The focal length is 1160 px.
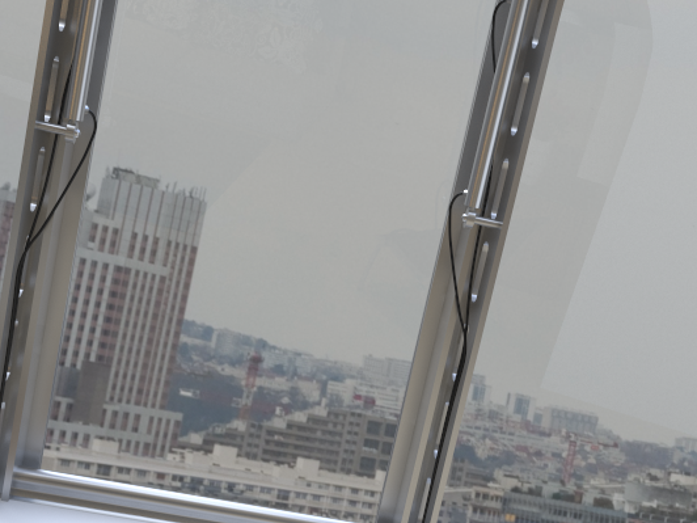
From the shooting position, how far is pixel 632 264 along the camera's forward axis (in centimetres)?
423

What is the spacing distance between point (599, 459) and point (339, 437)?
100 cm

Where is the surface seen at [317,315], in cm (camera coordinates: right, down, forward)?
(-11, 19, 421)

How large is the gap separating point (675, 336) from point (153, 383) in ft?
6.34

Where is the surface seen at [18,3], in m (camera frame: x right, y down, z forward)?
(-1.08, -0.84, 3.98)

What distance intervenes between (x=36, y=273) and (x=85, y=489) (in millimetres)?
770

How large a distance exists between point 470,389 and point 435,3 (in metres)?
1.39

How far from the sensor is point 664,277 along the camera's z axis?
13.9ft

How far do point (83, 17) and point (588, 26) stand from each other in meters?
1.70

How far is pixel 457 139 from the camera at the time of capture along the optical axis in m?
4.13

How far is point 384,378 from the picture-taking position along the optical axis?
14.0ft

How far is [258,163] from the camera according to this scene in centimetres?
411

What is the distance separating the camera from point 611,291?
4248 millimetres

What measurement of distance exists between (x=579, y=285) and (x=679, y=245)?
0.40 meters

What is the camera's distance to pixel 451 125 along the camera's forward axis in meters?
4.12

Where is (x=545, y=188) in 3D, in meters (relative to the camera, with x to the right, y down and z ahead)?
(0.71, -0.26, 4.17)

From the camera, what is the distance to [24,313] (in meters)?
4.11

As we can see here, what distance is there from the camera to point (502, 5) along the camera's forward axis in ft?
13.2
